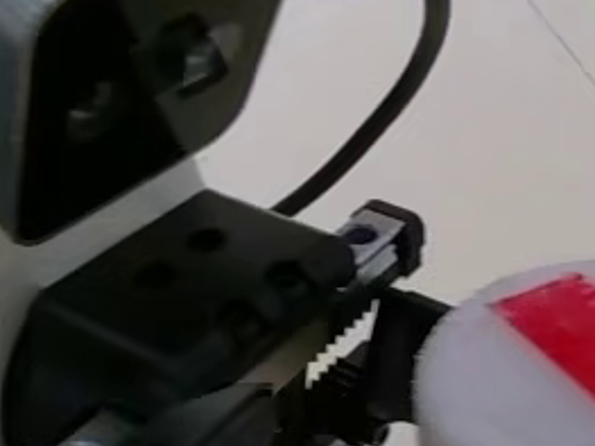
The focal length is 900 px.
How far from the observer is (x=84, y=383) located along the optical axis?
123 mm

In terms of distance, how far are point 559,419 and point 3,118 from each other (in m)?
0.062

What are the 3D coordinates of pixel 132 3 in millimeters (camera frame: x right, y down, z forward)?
(-16, -22, 95)

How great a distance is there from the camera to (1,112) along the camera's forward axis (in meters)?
0.093

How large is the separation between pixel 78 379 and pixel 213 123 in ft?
0.130

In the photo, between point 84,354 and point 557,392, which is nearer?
point 557,392

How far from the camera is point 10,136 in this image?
9.5cm

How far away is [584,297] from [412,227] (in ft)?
0.172

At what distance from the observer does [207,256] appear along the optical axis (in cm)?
13.3

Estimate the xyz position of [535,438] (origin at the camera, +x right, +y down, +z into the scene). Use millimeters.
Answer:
(23, 21, 83)

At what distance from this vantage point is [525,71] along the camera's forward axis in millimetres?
519

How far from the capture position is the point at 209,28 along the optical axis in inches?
4.33

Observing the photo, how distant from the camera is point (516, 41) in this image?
554 millimetres

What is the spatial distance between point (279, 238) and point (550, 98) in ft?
1.280

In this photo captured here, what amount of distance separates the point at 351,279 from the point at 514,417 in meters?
0.053

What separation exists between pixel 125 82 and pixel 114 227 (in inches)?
1.37

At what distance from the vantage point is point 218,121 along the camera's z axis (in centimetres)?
13.0

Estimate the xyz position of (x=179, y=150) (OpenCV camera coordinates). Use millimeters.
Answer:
(-16, -10, 128)

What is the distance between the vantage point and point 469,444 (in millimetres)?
85
